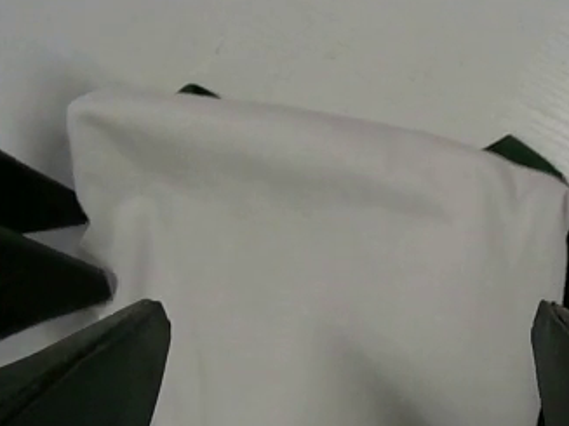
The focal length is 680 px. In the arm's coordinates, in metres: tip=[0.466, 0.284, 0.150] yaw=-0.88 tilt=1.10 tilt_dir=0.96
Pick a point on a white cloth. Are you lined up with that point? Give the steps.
White cloth: at (352, 273)
Spot straight below the gripper: (475, 328)
Error right in the image ≈ -0.050 m
Error up in the image ≈ 0.021 m
Image right, in the arm's axes = (cos(yaw), sin(yaw)) = (cos(-0.88), sin(-0.88)) = (0.637, -0.771)
Image up, in the arm's axes = (-sin(yaw), cos(yaw)) = (0.771, 0.637)
Move = error right × image right + error up × image up = -0.050 × (0.637, -0.771) + 0.021 × (0.771, 0.637) = (-0.016, 0.052) m
Target = tip + move = (0.466, 0.284) + (-0.016, 0.052) = (0.450, 0.336) m
Distance to move = √((-0.016)² + 0.052²) = 0.054 m
Lined up (within 0.02 m)? 0.054 ≥ 0.02, so no
